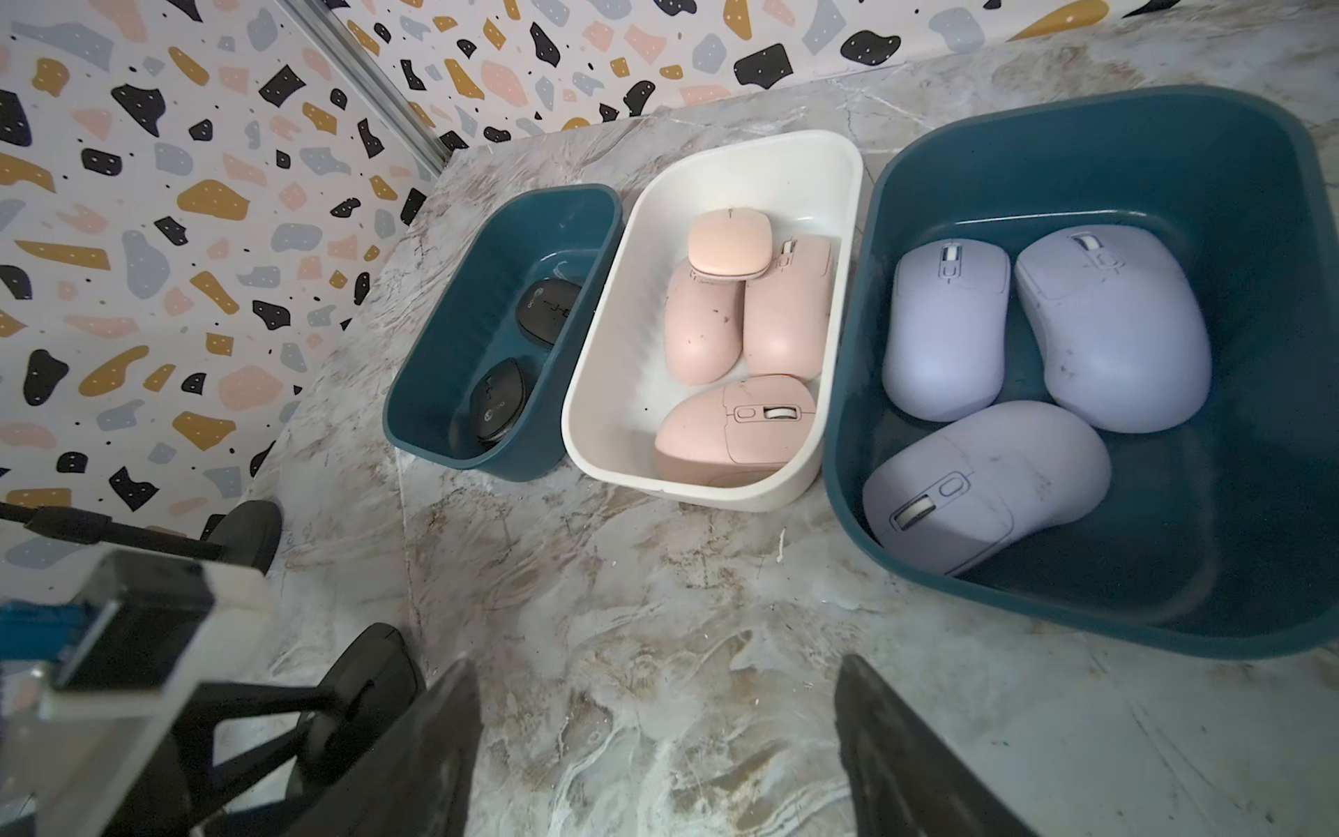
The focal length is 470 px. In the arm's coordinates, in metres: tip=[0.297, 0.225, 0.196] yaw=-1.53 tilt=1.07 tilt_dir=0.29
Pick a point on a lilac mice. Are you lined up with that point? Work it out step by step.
Lilac mice: at (943, 326)
Where the gripper would land if it went straight down: (813, 710)
Gap right in the image ≈ 0.102 m
Gap up in the image ≈ 0.163 m
Image right, in the arm's axes = (cos(yaw), sin(yaw)) = (cos(-1.53), sin(-1.53)) = (0.041, -0.999)
Image up, in the arm's axes = (-sin(yaw), cos(yaw)) = (0.999, 0.041)
Move = gap right × image right + gap up × image up = 0.102 × (0.041, -0.999) + 0.163 × (0.999, 0.041) = (0.167, -0.095) m
Target = tip + move = (0.297, 0.225) + (0.167, -0.095) = (0.464, 0.130) m
Distance to move = √(0.167² + (-0.095)²) = 0.192 m
Lined up (within 0.02 m)? 0.192 ≥ 0.02, so no
